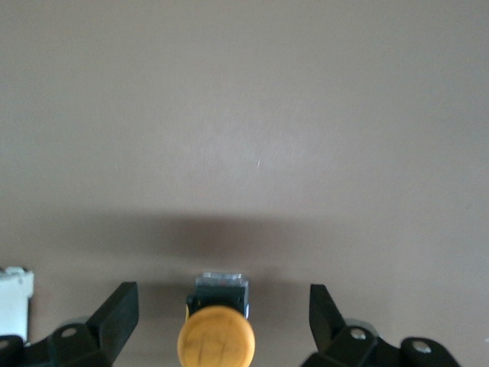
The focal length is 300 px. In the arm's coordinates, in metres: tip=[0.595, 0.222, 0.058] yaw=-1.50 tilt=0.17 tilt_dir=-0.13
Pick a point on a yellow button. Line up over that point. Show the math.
Yellow button: at (216, 336)
Going straight down, the gripper lands at: (228, 267)
Offset right in the image ≈ -0.004 m
Offset up in the image ≈ -0.018 m
Image right, in the arm's axes = (cos(yaw), sin(yaw)) = (cos(-1.50), sin(-1.50)) = (0.071, -0.997)
Image up, in the arm's axes = (-sin(yaw), cos(yaw)) = (0.997, 0.071)
Move = offset right × image right + offset up × image up = -0.004 × (0.071, -0.997) + (-0.018) × (0.997, 0.071) = (-0.018, 0.003) m
New position = tip + move = (0.595, 0.222) + (-0.018, 0.003) = (0.577, 0.225) m
Length of the move = √((-0.018)² + 0.003²) = 0.018 m
Lined up to begin with (within 0.02 m)? 0.018 < 0.02, so yes
